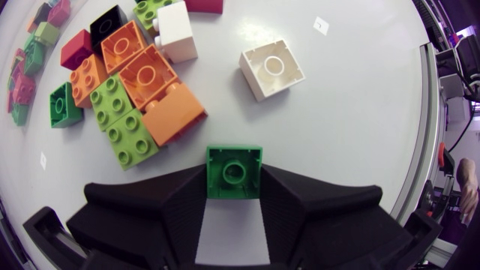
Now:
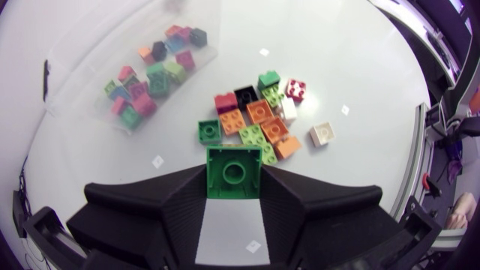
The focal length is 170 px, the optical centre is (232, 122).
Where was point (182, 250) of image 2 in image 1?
on the gripper
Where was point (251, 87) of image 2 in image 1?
[115, 8]
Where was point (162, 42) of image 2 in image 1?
out of view
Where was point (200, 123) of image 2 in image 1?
[52, 96]
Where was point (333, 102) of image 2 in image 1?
[294, 11]
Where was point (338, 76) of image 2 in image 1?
out of view
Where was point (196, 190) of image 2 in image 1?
on the gripper
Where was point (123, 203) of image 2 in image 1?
on the gripper
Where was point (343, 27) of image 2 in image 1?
out of view
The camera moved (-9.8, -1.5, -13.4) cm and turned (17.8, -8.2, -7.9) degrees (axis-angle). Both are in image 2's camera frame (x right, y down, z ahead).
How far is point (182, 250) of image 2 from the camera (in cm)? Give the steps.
Match in image 1: it moves with the camera, so can't triangulate
Depth ≈ 5.1 cm
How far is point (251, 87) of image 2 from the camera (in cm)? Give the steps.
Match in image 1: (115, 8)
Lens distortion: too large to triangulate
Depth ≈ 26.3 cm
